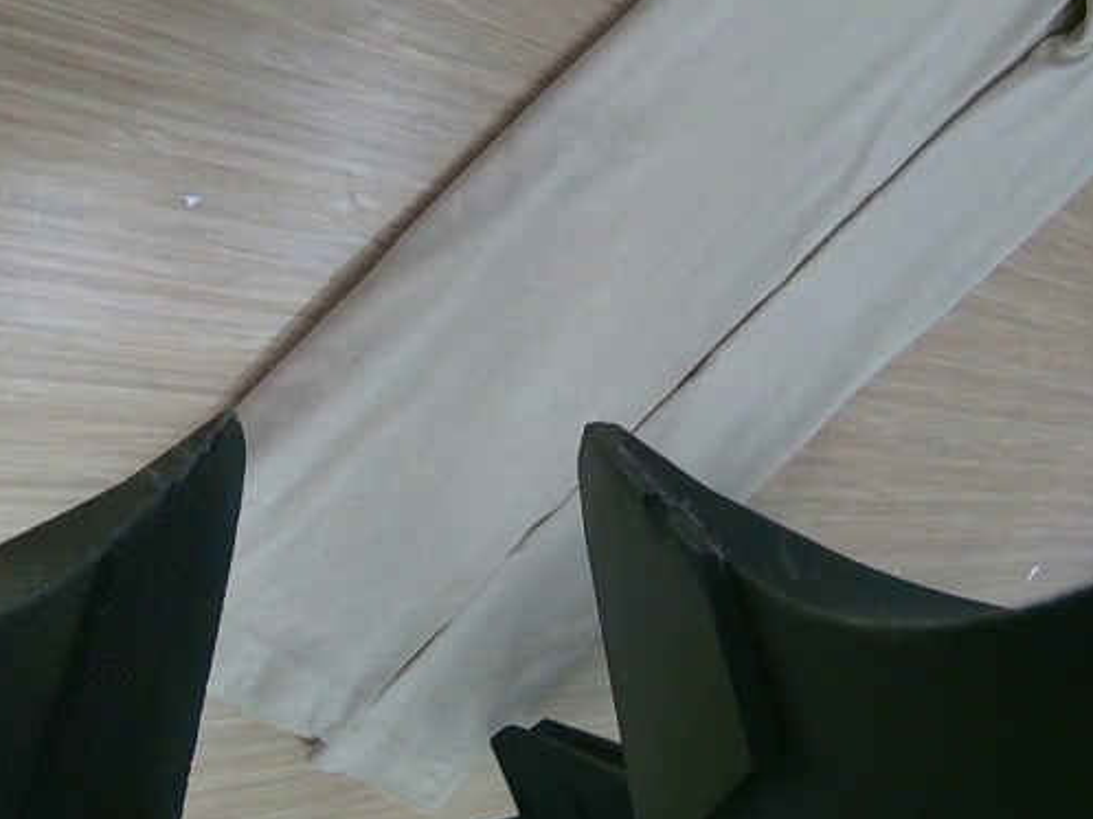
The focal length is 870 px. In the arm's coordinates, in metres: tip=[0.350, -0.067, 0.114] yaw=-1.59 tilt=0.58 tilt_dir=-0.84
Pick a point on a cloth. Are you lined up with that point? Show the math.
Cloth: at (837, 117)
Going straight down, the gripper lands at: (256, 226)
Error right in the picture ~ 0.207 m
Error up in the picture ~ 0.006 m
Picture right, in the arm's axes = (cos(yaw), sin(yaw)) = (cos(-1.59), sin(-1.59)) = (-0.019, -1.000)
Picture up, in the arm's axes = (-sin(yaw), cos(yaw)) = (1.000, -0.019)
Move = error right * picture right + error up * picture up = 0.207 * (-0.019, -1.000) + 0.006 * (1.000, -0.019) = (0.002, -0.207) m
New position = tip + move = (0.350, -0.067) + (0.002, -0.207) = (0.352, -0.274) m
Length of the move = sqrt(0.002**2 + (-0.207)**2) = 0.207 m
Lined up (within 0.02 m)? 0.207 >= 0.02, so no
